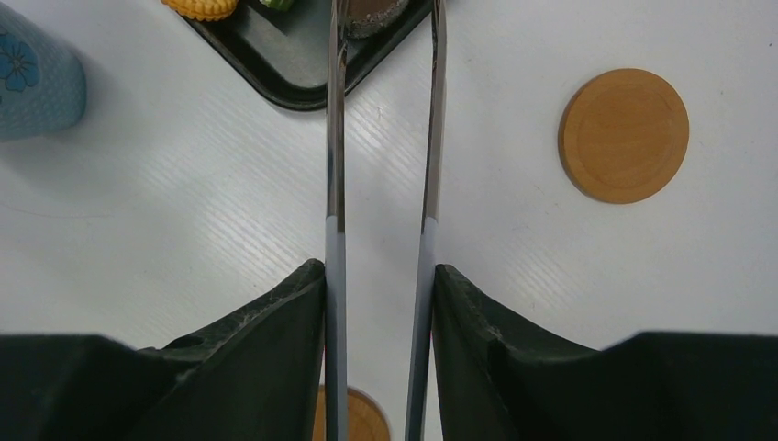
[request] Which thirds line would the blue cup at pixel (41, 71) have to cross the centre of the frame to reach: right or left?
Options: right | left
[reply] right
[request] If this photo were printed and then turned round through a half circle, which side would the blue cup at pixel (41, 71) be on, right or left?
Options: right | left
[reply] right
